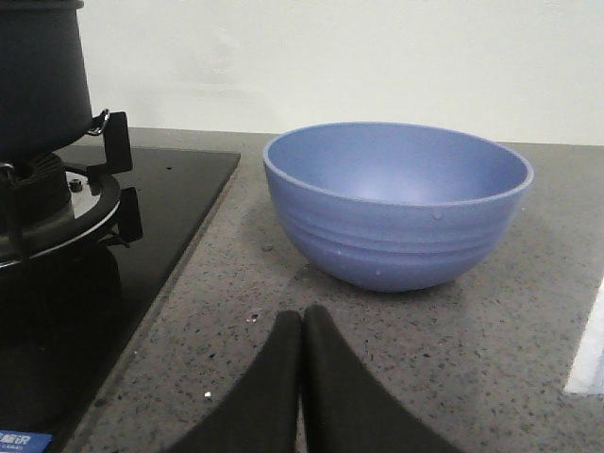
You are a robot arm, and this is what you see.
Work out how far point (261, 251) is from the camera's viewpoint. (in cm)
The camera is 30.8 centimeters from point (261, 251).
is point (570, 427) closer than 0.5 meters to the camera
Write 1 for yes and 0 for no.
1
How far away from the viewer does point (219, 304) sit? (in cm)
It's about 25.4 centimeters away.
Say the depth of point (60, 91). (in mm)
It's about 277 millimeters away.
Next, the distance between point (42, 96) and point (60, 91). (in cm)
I'd say 1.4 centimeters.
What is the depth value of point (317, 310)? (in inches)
4.4 inches from the camera.
